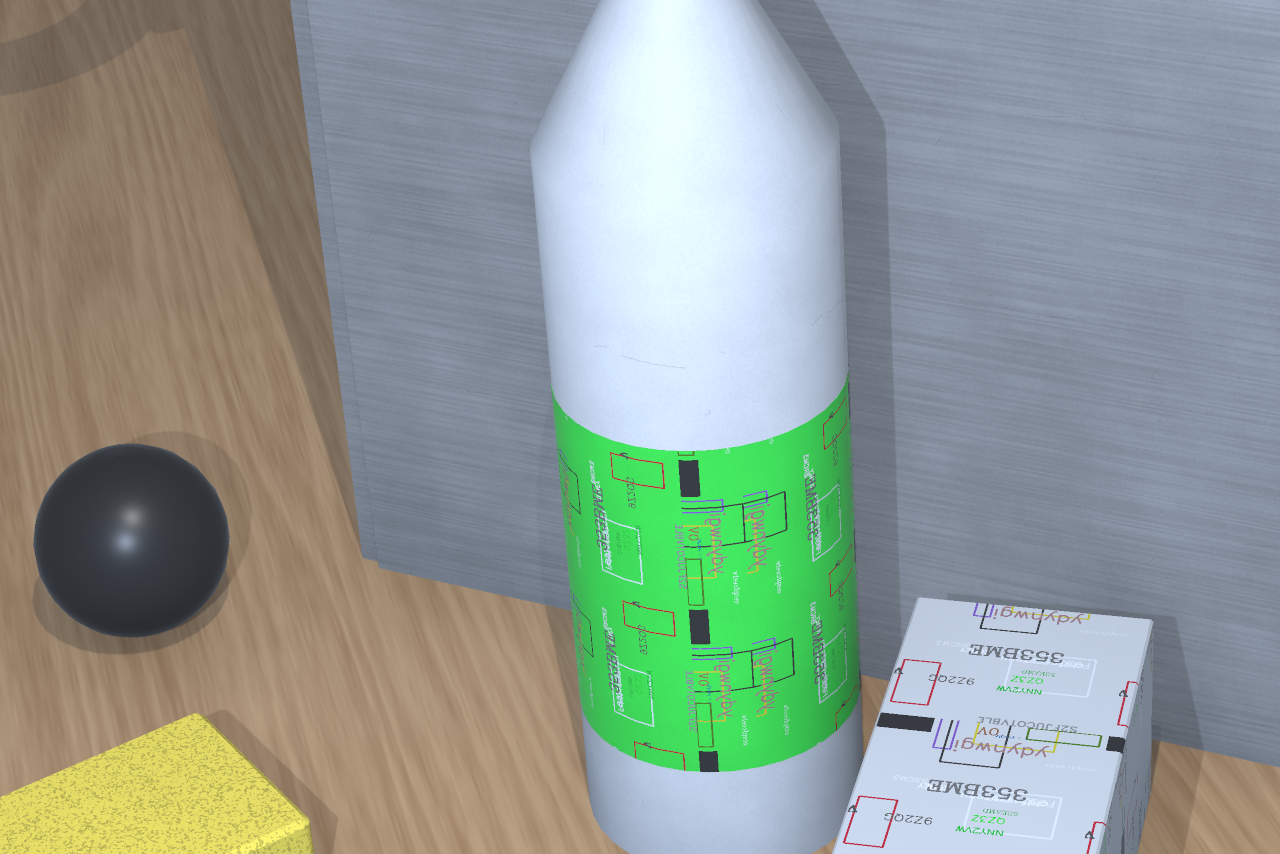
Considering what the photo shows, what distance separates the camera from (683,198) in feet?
3.06

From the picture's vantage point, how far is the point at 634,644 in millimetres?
1018

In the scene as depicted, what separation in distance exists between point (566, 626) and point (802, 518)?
195 millimetres

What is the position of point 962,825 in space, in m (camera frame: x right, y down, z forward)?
(0.091, 0.112, 0.961)

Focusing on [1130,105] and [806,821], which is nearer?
[1130,105]

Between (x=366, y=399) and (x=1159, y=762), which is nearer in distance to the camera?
(x=1159, y=762)

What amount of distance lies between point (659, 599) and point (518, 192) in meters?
0.16

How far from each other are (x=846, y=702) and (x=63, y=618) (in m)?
0.30

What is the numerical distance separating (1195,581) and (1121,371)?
7.5cm

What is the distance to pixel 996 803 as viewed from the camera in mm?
968

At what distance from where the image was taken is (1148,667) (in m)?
1.04

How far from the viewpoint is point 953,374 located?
1060mm

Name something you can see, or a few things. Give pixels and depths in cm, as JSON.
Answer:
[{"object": "ball", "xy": [131, 540], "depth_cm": 114.3}]

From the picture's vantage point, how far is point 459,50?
3.543 ft

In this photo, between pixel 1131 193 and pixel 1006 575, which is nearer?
pixel 1131 193

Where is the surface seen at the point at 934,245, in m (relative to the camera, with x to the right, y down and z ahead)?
(0.090, -0.055, 1.039)

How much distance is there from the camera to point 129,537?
1143 millimetres

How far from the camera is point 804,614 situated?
1.01 metres
